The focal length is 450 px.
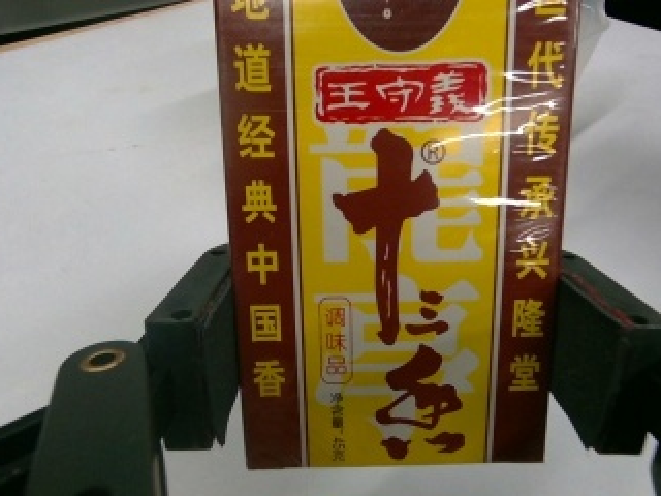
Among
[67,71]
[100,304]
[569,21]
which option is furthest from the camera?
[67,71]

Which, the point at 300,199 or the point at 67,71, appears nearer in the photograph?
the point at 300,199

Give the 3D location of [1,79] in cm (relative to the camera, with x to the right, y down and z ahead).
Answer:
(-23.9, -12.2, 33.1)

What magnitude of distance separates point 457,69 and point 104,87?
32.7cm

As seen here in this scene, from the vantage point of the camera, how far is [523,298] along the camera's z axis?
0.074 meters

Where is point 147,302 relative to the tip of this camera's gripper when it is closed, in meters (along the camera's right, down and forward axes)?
(-0.094, 0.017, 0.087)

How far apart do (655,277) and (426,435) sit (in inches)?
7.72

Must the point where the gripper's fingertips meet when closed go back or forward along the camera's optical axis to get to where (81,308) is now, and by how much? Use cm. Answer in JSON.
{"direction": "forward", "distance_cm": 8.4}

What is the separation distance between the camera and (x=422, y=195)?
0.230 feet

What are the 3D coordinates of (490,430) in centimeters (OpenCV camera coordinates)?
(2.9, 3.3, 8.0)

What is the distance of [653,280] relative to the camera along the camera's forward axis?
212mm

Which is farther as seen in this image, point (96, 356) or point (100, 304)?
point (100, 304)

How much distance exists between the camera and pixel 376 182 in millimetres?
70

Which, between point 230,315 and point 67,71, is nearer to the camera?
point 230,315

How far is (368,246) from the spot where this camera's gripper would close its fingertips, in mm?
42

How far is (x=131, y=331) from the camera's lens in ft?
0.622

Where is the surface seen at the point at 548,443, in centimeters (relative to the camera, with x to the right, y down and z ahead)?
(8.0, 7.2, 16.1)

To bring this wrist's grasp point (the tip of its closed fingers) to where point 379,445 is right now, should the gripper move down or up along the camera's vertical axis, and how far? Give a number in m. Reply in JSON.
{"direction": "down", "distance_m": 0.028}

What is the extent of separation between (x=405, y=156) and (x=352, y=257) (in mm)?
18

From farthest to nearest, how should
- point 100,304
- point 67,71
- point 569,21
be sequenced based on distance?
point 67,71
point 100,304
point 569,21

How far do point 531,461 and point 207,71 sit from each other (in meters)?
0.342

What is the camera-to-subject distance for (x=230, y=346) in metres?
0.075

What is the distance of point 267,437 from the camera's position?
0.081 meters

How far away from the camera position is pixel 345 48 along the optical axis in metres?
0.066

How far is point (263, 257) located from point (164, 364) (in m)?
0.022

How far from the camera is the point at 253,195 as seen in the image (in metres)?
0.071

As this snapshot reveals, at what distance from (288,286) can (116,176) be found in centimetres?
22.0
